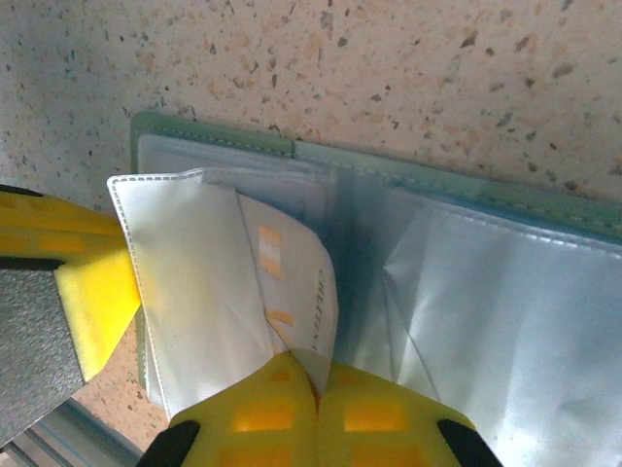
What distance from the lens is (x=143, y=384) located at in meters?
0.156

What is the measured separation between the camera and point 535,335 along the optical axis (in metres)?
0.069

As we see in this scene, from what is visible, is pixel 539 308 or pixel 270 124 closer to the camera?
pixel 539 308

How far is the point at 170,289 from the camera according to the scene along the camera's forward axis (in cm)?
11.3

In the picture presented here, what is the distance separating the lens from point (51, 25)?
5.00 inches

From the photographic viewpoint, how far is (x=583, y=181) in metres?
0.068

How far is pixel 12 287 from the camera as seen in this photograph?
0.081 metres

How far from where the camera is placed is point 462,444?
2.21 inches

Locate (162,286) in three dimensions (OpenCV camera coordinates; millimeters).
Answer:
(-45, 15, 114)

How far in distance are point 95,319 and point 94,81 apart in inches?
3.10

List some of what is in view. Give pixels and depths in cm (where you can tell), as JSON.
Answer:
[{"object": "clear sleeve", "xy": [186, 273]}, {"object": "pale credit card", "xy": [290, 277], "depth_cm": 8.6}]

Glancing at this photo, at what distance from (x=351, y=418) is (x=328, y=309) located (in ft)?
0.067

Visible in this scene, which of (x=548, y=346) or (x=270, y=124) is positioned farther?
(x=270, y=124)

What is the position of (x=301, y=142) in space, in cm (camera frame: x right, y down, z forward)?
(-0.3, -2.3, 9.3)

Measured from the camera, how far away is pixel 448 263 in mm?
75

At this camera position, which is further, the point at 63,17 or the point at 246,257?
the point at 63,17

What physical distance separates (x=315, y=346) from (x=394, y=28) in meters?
0.068

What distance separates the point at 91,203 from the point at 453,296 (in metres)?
0.131
